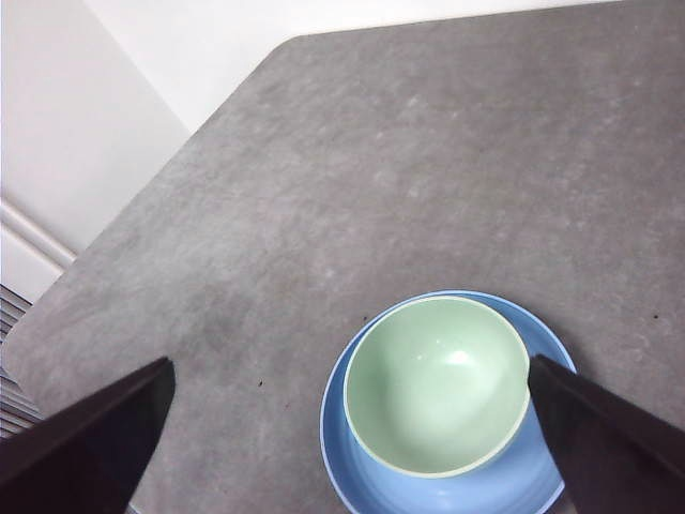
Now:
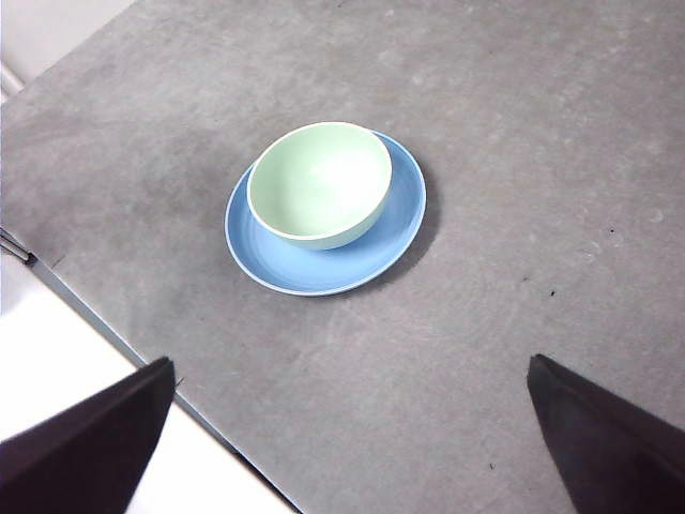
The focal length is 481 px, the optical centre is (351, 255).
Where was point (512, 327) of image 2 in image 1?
hidden
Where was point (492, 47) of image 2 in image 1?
[483, 145]
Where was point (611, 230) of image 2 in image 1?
[656, 317]
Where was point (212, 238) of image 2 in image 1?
[231, 395]
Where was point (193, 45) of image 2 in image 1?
[206, 203]
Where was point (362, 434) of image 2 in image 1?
out of view
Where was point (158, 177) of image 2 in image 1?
[179, 338]
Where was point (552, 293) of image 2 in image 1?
hidden
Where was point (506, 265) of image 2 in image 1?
hidden
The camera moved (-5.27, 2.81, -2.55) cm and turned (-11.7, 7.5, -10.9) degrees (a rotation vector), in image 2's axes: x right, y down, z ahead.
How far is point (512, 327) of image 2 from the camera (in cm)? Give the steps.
Same point in image 1: hidden, so can't triangulate
Depth by eye: about 39.6 cm
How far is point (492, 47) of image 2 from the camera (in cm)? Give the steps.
Same point in image 1: (483, 145)
Lens distortion: small
Without the rotation = (483, 145) rotated by (11.7, -7.5, 10.9) degrees = (452, 64)
Parallax in x = 452 - 492 = -40 px
Pixels from centre = 452 - 351 = 101 px
Depth = (focal length * move right - pixels from centre * move ahead) / parallax = (481 * (-5.27) - 101 * (-2.55)) / (-40) = (-2534.87 - (-257.55)) / (-40) = -2277.32 / (-40) = 56.9 cm
